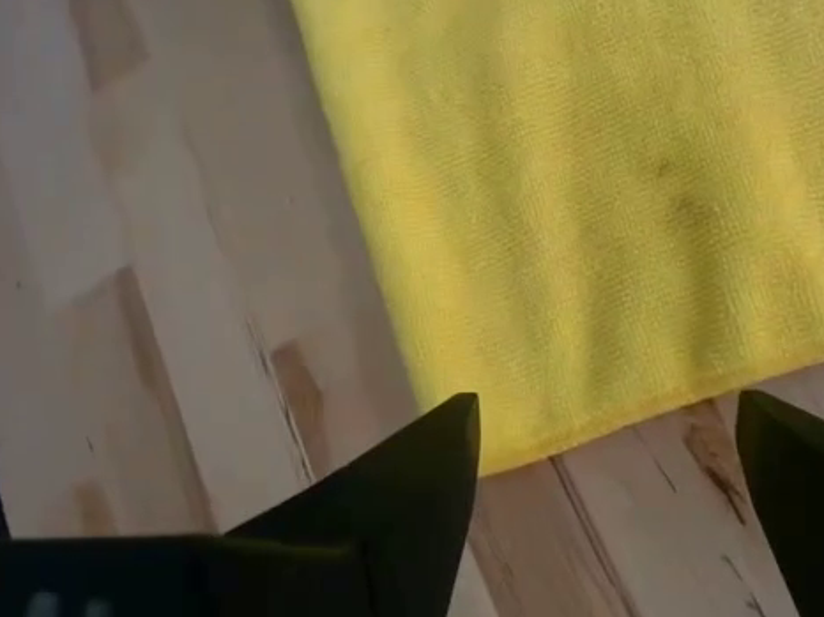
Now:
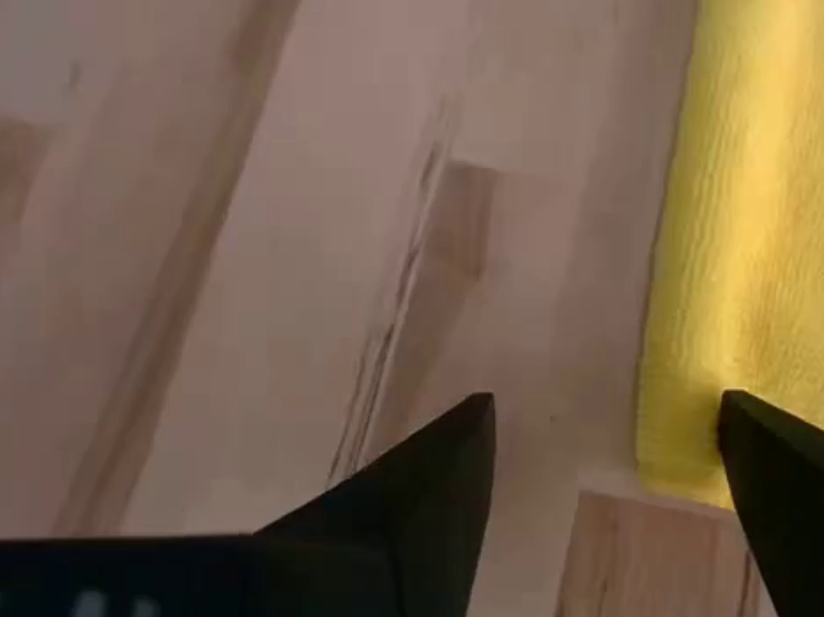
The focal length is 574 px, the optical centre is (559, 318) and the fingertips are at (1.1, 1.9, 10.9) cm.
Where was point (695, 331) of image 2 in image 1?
[432, 366]
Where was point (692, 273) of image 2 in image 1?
[411, 333]
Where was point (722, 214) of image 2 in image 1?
[406, 292]
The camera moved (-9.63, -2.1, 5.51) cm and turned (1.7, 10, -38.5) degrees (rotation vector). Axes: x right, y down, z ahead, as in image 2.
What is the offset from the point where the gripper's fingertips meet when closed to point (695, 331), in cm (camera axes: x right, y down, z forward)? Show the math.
In image 1: (432, 366)
Lens distortion: small
Without the rotation = (432, 366) rotated by (-1.7, -10, 38.5) degrees = (321, 257)
Shift in x = 321 − 695 = -374 px
Pixels from centre = 321 − 559 = -238 px
Depth = (focal length × move right − pixels from centre × move ahead) ÷ shift = (574 × (-9.63) − (-238) × 5.51) ÷ (-374) = (-5527.62 − (-1311.38)) ÷ (-374) = -4216.24 ÷ (-374) = 11.3 cm
Right of the camera = (x − centre x) × depth ÷ focal length = (695 − 559) × 11.3 ÷ 574 = 2.7 cm
Down from the camera = (y − centre y) × depth ÷ focal length = (331 − 318) × 11.3 ÷ 574 = 0.3 cm
Offset = (right, down, depth) − fingertips = (2.7, 0.3, 11.3) − (1.1, 1.9, 10.9) = (1.6, -1.6, 0.4) cm
Between the fingers? maybe
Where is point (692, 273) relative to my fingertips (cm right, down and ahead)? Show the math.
In image 1: (411, 333)
Lens distortion: small
Without the rotation = (411, 333) rotated by (-1.7, -10, 38.5) degrees = (325, 215)
Shift in x = 325 − 692 = -367 px
Pixels from centre = 325 − 559 = -234 px
Depth = (focal length × move right − pixels from centre × move ahead) ÷ shift = (574 × (-9.63) − (-234) × 5.51) ÷ (-367) = (-5527.62 − (-1289.34)) ÷ (-367) = -4238.28 ÷ (-367) = 11.5 cm
Right of the camera = (x − centre x) × depth ÷ focal length = (692 − 559) × 11.5 ÷ 574 = 2.7 cm
Down from the camera = (y − centre y) × depth ÷ focal length = (273 − 318) × 11.5 ÷ 574 = -0.9 cm
Offset = (right, down, depth) − fingertips = (2.7, -0.9, 11.5) − (1.1, 1.9, 10.9) = (1.6, -2.8, 0.6) cm
Between the fingers? no
